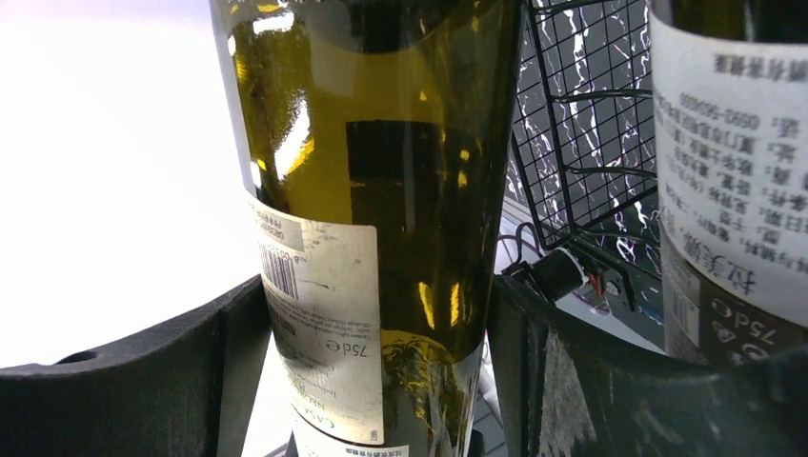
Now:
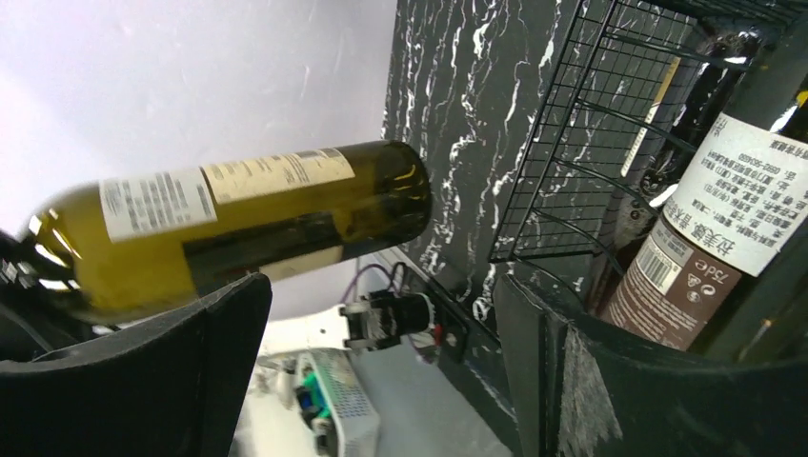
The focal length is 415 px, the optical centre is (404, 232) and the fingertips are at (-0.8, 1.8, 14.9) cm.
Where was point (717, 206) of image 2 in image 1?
[693, 200]
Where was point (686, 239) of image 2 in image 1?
[683, 258]
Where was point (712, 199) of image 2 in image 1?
[682, 186]
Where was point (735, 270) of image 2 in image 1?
[781, 323]
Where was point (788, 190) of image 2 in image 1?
[801, 161]
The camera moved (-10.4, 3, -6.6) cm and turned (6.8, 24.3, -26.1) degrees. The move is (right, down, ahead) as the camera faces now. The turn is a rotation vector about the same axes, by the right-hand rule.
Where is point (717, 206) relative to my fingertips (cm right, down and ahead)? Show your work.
Same point in image 1: (693, 200)
Lens distortion: small
Corrected for the turn = (693, 200) rotated by (-6.8, -24.3, 26.1) degrees = (465, 324)
Shift in x = 465 - 717 = -252 px
Pixels from centre = 465 - 404 = 61 px
Depth = (focal length * move right - pixels from centre * move ahead) / shift = (415 * (-10.4) - 61 * (-6.6)) / (-252) = (-4316 - (-402.6)) / (-252) = -3913.4 / (-252) = 15.5 cm
Right of the camera = (x - centre x) * depth / focal length = (717 - 404) * 15.5 / 415 = 11.7 cm
Down from the camera = (y - centre y) * depth / focal length = (206 - 232) * 15.5 / 415 = -1.0 cm
From the fingertips = (right, down, depth) - fingertips = (11.7, -1.0, 15.5) - (-0.8, 1.8, 14.9) = (12.5, -2.8, 0.6) cm
If I closed now, would that point be between the fingertips? no
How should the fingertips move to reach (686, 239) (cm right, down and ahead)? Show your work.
Same point in image 1: (683, 258)
Lens distortion: small
Corrected for the turn = (683, 258) rotated by (-6.8, -24.3, 26.1) degrees = (440, 369)
Shift in x = 440 - 686 = -246 px
Pixels from centre = 440 - 404 = 36 px
Depth = (focal length * move right - pixels from centre * move ahead) / shift = (415 * (-10.4) - 36 * (-6.6)) / (-246) = (-4316 - (-237.6)) / (-246) = -4078.4 / (-246) = 16.6 cm
Right of the camera = (x - centre x) * depth / focal length = (686 - 404) * 16.6 / 415 = 11.3 cm
Down from the camera = (y - centre y) * depth / focal length = (239 - 232) * 16.6 / 415 = 0.3 cm
From the fingertips = (right, down, depth) - fingertips = (11.3, 0.3, 16.6) - (-0.8, 1.8, 14.9) = (12.1, -1.5, 1.7) cm
If I closed now, would that point be between the fingertips? no
